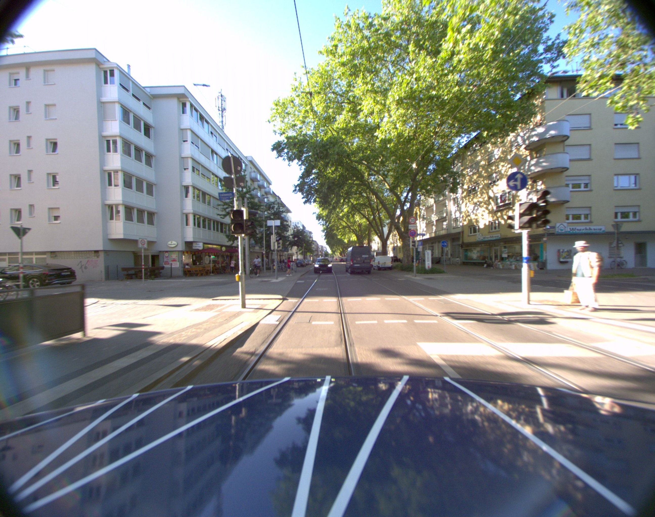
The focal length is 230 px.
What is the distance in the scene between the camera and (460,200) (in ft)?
110

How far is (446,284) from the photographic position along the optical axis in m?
13.3

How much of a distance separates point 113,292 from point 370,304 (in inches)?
567

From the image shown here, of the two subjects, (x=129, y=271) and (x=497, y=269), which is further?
(x=497, y=269)

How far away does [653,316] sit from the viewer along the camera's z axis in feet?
18.4

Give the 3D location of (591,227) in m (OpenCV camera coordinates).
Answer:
(22.05, -2.83, 19.28)

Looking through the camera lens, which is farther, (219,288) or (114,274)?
(114,274)

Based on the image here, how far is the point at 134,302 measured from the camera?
31.4ft

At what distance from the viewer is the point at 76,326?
4.05 metres

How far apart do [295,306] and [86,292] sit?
13.3 meters

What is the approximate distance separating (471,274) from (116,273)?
97.0ft

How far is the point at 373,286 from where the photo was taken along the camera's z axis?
13098mm

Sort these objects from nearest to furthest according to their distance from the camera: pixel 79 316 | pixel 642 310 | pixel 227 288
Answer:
pixel 79 316 < pixel 642 310 < pixel 227 288

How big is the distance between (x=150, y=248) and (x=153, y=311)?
17981mm

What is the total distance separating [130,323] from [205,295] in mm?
5136

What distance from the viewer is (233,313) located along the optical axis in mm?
7064

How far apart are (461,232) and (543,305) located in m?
28.8

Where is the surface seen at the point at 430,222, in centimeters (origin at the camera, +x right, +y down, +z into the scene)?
(1921, -737, 4346)

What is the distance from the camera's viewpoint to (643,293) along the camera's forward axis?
9064mm

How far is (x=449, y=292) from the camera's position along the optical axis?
1044 centimetres

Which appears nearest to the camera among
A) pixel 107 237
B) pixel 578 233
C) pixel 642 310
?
pixel 642 310

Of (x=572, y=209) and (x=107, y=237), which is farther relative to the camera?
(x=572, y=209)

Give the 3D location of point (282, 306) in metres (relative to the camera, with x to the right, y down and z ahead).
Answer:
(-1.64, 1.63, 8.21)
